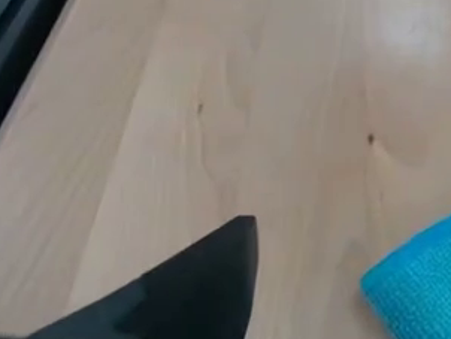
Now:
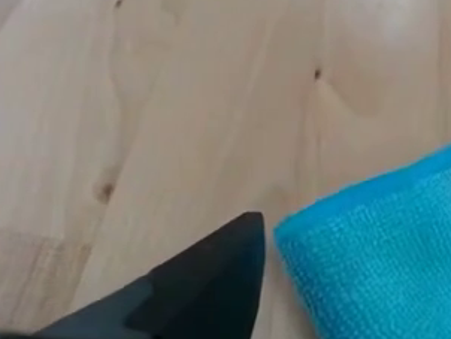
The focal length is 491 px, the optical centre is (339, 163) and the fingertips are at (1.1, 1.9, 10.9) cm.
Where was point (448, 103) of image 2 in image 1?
out of view
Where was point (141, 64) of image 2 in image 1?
[226, 158]
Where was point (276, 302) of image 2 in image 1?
out of view
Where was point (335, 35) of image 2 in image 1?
[378, 100]
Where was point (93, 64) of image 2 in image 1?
[191, 164]
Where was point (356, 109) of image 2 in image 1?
[408, 165]
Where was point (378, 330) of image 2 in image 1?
out of view
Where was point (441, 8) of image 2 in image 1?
out of view
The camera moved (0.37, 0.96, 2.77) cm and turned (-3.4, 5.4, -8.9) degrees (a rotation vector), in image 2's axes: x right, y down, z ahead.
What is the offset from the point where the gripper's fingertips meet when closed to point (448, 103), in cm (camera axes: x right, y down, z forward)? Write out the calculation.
Match in image 1: out of view, so can't triangulate
Estimated depth ≈ 17.2 cm
Right of the camera = (x - centre x) * depth / focal length = (448 - 339) * 17.2 / 491 = 3.8 cm
Down from the camera = (y - centre y) * depth / focal length = (103 - 163) * 17.2 / 491 = -2.1 cm
From the fingertips = (right, down, depth) - fingertips = (3.8, -2.1, 17.2) - (1.1, 1.9, 10.9) = (2.7, -4.0, 6.3) cm
Would closing now pinch that exact spot? no
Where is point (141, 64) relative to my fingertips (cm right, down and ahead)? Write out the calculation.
Match in image 1: (226, 158)
Lens distortion: small
Without the rotation = (226, 158) rotated by (3.4, -5.4, 8.9) degrees = (180, 107)
Shift in y = 107 - 64 = 43 px
Pixels from centre = 107 - 163 = -56 px
Depth = (focal length * move down - pixels from centre * move ahead) / shift = (491 * 0.96 - (-56) * 2.77) / 43 = (471.36 - (-155.12)) / 43 = 626.48 / 43 = 14.6 cm
Right of the camera = (x - centre x) * depth / focal length = (141 - 339) * 14.6 / 491 = -5.9 cm
Down from the camera = (y - centre y) * depth / focal length = (64 - 163) * 14.6 / 491 = -2.9 cm
From the fingertips = (right, down, depth) - fingertips = (-5.9, -2.9, 14.6) - (1.1, 1.9, 10.9) = (-7.0, -4.8, 3.7) cm
Would closing now pinch that exact spot? no
